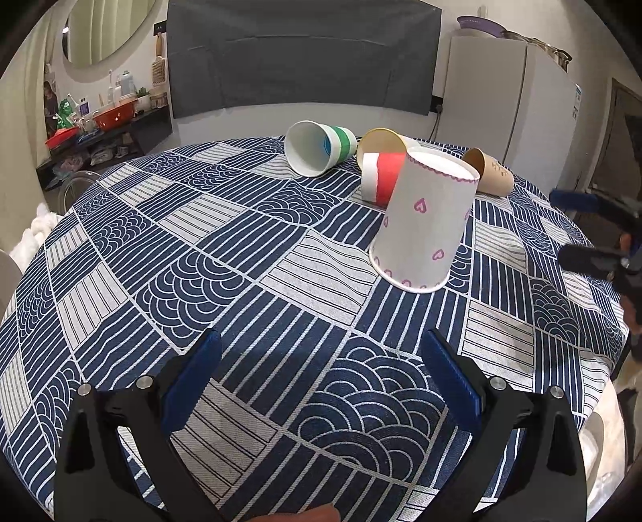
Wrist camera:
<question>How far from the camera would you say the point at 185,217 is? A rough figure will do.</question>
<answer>approx. 23cm</answer>
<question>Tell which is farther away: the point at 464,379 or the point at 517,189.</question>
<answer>the point at 517,189</answer>
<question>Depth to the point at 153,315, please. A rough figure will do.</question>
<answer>approx. 14cm</answer>
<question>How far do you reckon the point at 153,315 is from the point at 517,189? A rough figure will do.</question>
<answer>approx. 62cm</answer>
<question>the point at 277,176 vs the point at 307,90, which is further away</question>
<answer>the point at 307,90</answer>
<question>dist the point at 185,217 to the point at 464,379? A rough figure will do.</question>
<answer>approx. 27cm</answer>
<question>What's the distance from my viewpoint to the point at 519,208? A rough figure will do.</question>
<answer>approx. 32cm</answer>
